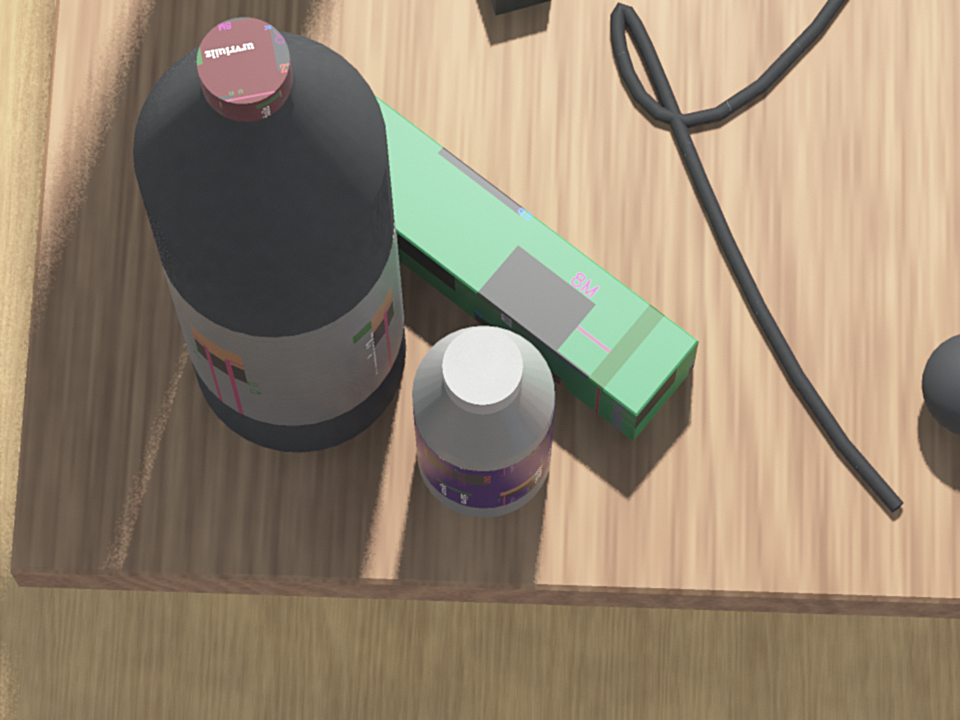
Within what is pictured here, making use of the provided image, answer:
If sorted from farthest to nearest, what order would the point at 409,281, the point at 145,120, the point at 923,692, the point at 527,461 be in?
the point at 923,692 > the point at 409,281 > the point at 527,461 > the point at 145,120

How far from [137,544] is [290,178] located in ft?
0.926

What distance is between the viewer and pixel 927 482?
1.337 meters

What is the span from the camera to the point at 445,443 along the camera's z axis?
4.112 ft

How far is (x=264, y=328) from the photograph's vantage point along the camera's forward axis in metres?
1.185

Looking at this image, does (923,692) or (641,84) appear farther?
(923,692)

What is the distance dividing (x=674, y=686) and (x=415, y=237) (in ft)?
3.110

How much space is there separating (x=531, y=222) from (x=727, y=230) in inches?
3.46

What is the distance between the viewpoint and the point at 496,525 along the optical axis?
1333 mm

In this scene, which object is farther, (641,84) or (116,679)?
(116,679)

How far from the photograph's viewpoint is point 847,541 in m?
1.330

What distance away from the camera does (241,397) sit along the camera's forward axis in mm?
1282

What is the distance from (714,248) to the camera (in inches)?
53.86

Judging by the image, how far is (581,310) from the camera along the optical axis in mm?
1320

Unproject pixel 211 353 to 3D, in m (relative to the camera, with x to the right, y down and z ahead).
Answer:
(-0.102, -0.002, 1.243)

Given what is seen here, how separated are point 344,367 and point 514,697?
100.0cm

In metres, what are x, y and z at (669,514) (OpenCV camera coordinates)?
(0.077, 0.063, 1.334)
